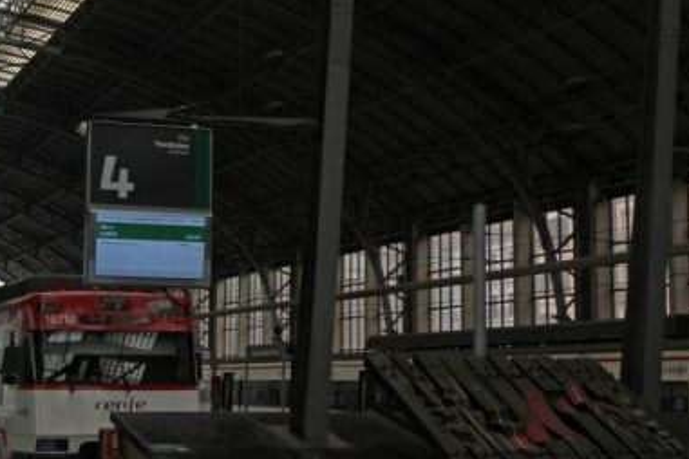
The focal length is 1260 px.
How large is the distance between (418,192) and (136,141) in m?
40.1

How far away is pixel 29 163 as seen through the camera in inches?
2667

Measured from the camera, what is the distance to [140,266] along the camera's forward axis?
15308 mm

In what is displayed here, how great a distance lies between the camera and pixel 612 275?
146 feet

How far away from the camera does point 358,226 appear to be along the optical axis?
57.6 m

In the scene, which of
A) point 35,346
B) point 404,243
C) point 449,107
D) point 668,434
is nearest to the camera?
point 668,434

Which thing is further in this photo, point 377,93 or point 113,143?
point 377,93

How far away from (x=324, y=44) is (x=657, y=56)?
444cm

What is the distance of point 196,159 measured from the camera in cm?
1544

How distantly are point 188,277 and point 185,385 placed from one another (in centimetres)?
503

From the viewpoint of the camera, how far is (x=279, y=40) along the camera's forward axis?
143 feet

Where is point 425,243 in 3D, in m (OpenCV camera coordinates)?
(3.58, 0.58, 55.98)

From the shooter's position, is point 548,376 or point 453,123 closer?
point 548,376

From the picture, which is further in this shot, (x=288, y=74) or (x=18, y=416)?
(x=288, y=74)

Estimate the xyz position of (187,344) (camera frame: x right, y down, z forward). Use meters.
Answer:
(-2.57, 1.87, 20.59)

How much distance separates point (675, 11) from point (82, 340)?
1016cm

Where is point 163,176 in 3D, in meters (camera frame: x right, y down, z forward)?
(-2.19, -0.65, 15.17)

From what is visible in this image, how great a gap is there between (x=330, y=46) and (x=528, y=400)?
4.74 metres

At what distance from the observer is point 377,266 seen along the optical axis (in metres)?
55.6

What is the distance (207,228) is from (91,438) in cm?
556

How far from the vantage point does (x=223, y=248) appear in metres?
71.9

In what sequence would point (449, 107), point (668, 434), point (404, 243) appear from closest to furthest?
1. point (668, 434)
2. point (449, 107)
3. point (404, 243)

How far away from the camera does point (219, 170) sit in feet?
205
